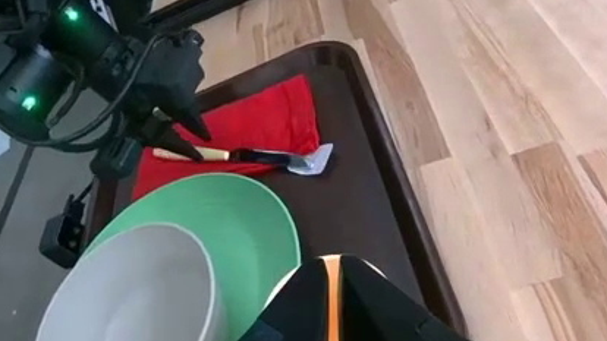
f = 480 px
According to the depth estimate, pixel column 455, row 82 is 19 inches from the camera.
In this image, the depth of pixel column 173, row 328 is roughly 16 inches.
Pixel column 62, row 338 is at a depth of 15 inches.
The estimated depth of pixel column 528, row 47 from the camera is 19 inches.
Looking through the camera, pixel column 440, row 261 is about 15 inches away.
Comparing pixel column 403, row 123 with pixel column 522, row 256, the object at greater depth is pixel column 403, row 123.
